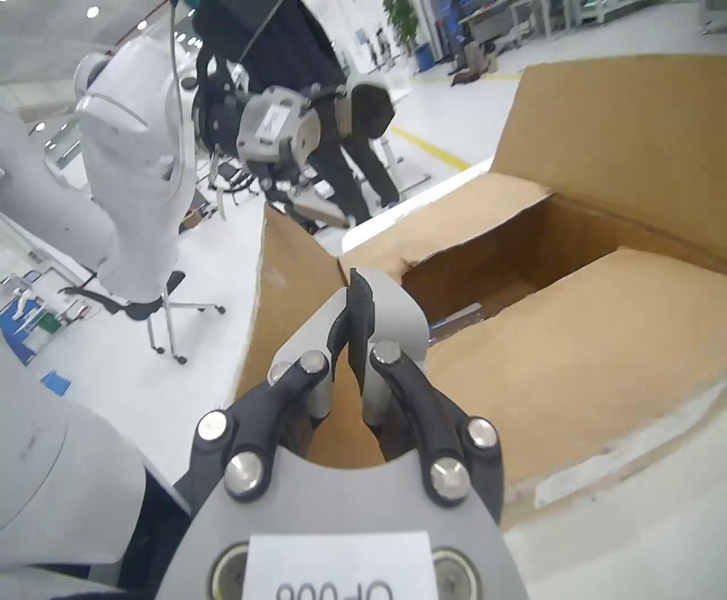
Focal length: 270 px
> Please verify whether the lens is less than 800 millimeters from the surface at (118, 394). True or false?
false
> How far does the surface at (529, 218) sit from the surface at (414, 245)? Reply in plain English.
The 3D distance between the surface at (414, 245) and the surface at (529, 218) comes to 135 millimeters.
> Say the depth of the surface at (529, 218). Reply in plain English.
From where the picture was taken, the surface at (529, 218) is about 299 millimeters away.
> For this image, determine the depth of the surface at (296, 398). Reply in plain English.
In camera coordinates, the surface at (296, 398) has a depth of 78 millimeters.
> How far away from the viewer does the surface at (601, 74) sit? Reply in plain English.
From where the picture was taken, the surface at (601, 74) is about 207 millimeters away.
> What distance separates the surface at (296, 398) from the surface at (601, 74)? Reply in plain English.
The straight-line distance between the surface at (296, 398) and the surface at (601, 74) is 342 millimeters.
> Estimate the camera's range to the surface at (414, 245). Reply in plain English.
From the viewpoint of this photo, the surface at (414, 245) is 304 millimeters away.
